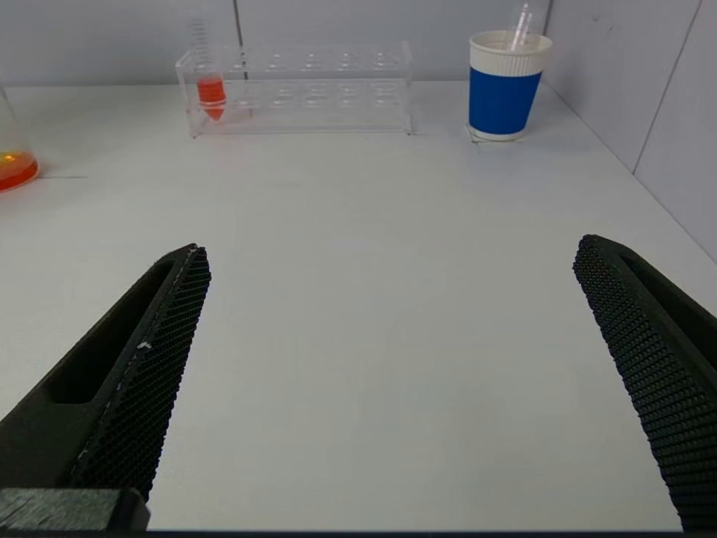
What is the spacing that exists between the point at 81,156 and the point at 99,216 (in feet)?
0.430

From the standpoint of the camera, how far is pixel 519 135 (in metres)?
0.511

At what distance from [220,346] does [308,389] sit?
0.206ft

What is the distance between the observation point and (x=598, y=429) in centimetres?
24.0

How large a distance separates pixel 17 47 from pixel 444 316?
26.91 inches

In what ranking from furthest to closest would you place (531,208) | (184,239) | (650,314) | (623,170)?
1. (623,170)
2. (531,208)
3. (184,239)
4. (650,314)

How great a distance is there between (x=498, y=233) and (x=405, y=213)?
7.5cm

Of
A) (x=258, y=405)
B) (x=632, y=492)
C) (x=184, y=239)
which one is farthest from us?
(x=184, y=239)

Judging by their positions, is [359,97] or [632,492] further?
[359,97]

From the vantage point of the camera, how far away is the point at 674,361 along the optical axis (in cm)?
8.4

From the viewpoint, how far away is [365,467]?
0.225 metres

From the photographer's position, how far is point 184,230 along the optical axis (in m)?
0.380

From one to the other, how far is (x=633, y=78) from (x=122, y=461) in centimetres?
51.0

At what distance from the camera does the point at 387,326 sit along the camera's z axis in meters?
0.298

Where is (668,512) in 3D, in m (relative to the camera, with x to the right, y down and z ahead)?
(0.134, 0.105, 0.208)

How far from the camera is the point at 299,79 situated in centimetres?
65.0

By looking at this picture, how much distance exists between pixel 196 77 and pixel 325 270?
340 mm

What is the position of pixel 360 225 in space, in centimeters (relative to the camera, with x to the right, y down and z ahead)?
(0.1, -3.4, 38.4)

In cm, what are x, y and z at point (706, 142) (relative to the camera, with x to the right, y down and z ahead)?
(25.3, -9.2, 35.4)

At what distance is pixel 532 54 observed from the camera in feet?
1.451

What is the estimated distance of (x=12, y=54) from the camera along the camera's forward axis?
639 mm

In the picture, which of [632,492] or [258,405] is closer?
[632,492]

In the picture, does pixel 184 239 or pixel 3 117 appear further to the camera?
pixel 3 117
